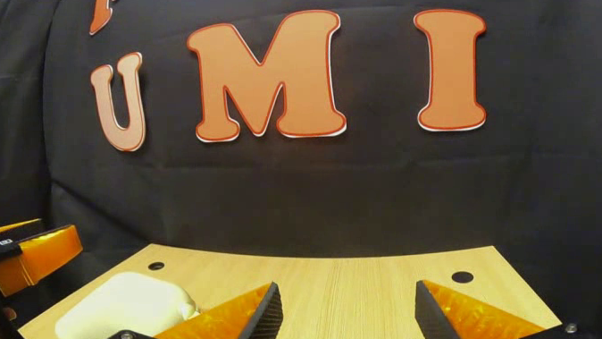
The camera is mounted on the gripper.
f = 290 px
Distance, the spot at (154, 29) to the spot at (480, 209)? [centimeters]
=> 99.9 cm
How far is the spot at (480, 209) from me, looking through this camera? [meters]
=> 0.619 m
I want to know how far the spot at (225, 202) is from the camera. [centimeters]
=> 75.6 cm
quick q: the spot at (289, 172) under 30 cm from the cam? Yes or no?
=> no
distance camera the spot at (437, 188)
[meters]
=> 0.623 m
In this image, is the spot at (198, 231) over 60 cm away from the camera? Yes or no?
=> yes
